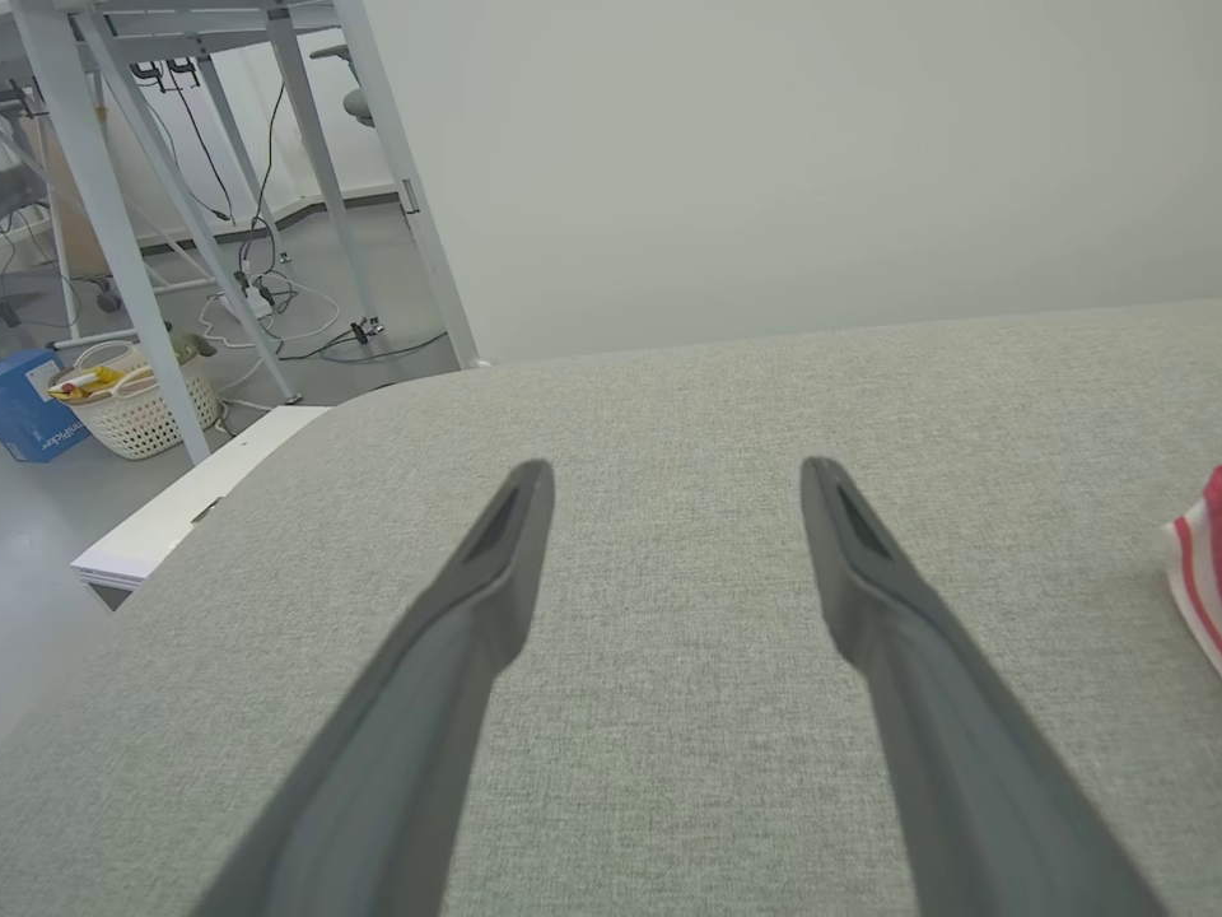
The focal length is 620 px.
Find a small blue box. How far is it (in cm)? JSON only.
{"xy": [33, 424], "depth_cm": 128.3}
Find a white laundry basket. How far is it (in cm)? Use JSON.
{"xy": [124, 415], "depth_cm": 117.3}
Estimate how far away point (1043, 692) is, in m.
0.195
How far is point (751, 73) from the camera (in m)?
0.548
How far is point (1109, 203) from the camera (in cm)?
56.9
